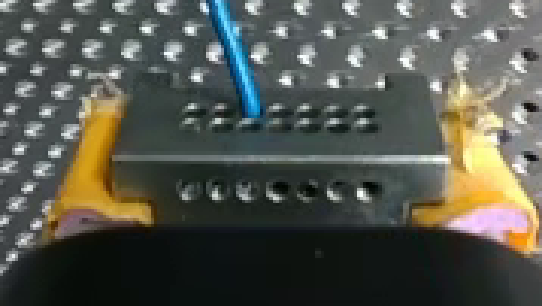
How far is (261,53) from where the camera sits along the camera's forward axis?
0.356m

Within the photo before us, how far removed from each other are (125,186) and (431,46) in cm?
22.7

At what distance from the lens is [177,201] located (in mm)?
119

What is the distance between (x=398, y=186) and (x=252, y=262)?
0.115ft

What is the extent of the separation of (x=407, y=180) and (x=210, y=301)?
0.136 ft

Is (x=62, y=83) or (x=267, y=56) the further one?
(x=62, y=83)

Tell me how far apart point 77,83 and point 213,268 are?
1.072 ft

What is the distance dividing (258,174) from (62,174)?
32.5 cm

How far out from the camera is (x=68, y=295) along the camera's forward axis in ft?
0.270

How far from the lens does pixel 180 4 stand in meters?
0.362

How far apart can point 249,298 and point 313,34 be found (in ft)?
0.885

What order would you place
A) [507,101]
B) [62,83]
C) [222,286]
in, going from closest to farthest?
[222,286], [507,101], [62,83]

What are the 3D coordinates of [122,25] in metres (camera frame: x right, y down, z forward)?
(-0.062, -0.053, 0.377)

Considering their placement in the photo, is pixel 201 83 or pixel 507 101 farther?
pixel 201 83

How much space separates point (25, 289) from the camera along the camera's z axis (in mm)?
84

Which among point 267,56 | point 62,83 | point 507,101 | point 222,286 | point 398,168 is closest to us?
point 222,286

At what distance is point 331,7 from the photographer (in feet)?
1.102

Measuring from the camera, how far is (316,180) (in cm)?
11.5

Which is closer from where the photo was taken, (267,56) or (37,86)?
(267,56)

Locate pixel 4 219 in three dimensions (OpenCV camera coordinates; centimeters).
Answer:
(-13.2, 3.3, 45.5)

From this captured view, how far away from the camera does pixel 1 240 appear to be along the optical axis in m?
0.462

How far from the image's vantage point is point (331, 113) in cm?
12.3

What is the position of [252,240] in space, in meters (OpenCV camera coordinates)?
(-0.002, 0.008, 0.088)
